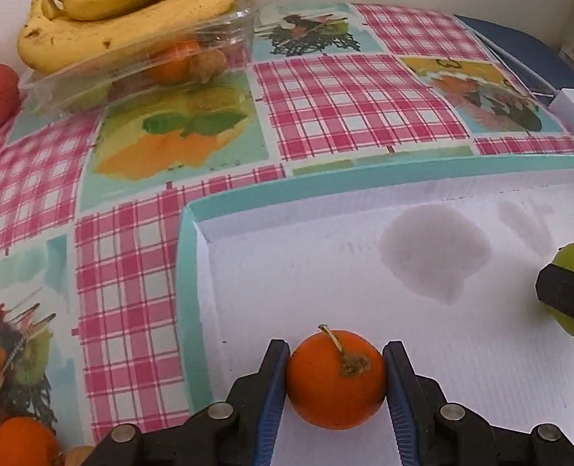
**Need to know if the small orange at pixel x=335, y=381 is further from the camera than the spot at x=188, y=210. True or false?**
False.

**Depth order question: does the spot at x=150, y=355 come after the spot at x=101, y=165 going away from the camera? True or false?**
False.

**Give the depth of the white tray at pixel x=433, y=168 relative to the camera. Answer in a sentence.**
The range from the camera to the white tray at pixel x=433, y=168 is 5.5 in.

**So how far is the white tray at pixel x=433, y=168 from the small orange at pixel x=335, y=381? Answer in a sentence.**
From the white tray at pixel x=433, y=168 to the small orange at pixel x=335, y=381 it is 4.1 in.

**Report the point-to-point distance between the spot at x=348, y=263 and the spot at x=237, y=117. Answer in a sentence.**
From the spot at x=348, y=263 to the spot at x=237, y=117 it is 4.5 in.

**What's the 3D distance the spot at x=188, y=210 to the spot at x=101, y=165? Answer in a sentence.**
A string stretched from the spot at x=188, y=210 to the spot at x=101, y=165 would measure 3.9 in.

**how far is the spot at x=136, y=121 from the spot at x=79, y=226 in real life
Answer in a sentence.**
Going straight from the spot at x=79, y=226 to the spot at x=136, y=121 covers 3.2 in.

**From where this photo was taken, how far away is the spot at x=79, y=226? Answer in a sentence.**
From where the picture was taken, the spot at x=79, y=226 is about 6.2 in away.

